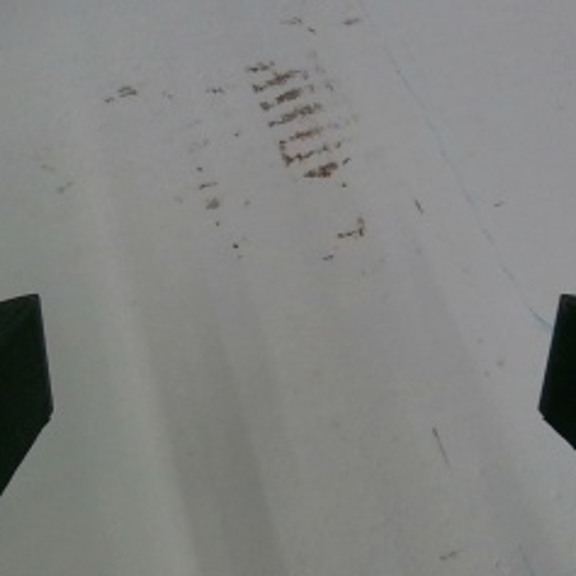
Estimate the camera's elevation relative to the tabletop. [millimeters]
216 mm
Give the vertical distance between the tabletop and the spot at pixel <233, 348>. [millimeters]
0 mm
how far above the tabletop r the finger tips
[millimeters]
109 mm
